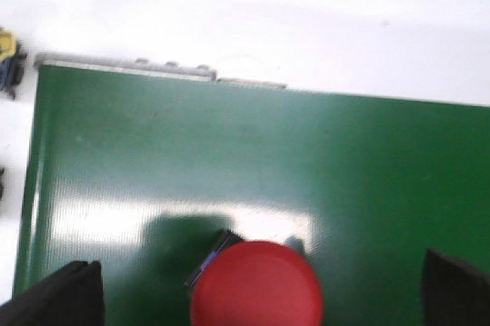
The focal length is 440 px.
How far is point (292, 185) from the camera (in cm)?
20.5
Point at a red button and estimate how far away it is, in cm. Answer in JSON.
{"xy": [257, 297], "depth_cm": 13.0}
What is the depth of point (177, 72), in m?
0.202
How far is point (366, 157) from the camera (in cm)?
21.1
